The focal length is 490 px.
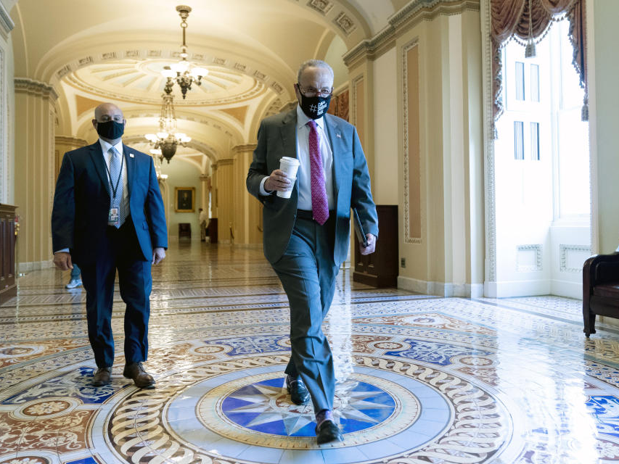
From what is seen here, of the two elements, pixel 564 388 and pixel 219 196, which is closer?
pixel 564 388

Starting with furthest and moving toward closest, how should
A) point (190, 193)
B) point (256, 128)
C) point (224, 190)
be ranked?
point (190, 193) → point (224, 190) → point (256, 128)

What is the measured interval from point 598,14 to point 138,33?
30.4ft

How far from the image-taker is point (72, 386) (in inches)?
103

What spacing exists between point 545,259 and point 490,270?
2.69 ft

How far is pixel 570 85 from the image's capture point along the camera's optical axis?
5740mm

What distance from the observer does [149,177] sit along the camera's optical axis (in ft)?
8.90

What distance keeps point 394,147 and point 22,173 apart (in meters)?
7.63

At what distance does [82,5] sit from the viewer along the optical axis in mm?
9225

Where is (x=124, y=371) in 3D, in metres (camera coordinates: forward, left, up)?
(2.65, 1.00, -0.75)

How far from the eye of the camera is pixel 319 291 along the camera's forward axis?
81.1 inches

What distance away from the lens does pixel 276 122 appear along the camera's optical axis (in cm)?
214

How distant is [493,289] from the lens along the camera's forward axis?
5.62 meters

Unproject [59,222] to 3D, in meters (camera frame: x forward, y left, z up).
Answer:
(2.44, 1.24, 0.05)

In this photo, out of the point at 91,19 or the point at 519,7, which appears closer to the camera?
the point at 519,7

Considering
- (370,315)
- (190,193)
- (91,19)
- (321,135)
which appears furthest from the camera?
(190,193)

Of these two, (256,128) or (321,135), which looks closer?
(321,135)

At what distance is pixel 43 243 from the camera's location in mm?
10449

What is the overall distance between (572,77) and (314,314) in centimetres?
535

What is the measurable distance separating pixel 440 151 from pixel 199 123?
608 inches

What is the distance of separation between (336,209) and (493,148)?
4.21 meters

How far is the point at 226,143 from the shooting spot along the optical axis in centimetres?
2065

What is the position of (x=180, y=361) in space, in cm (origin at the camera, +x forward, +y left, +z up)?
(306, 81, -81)
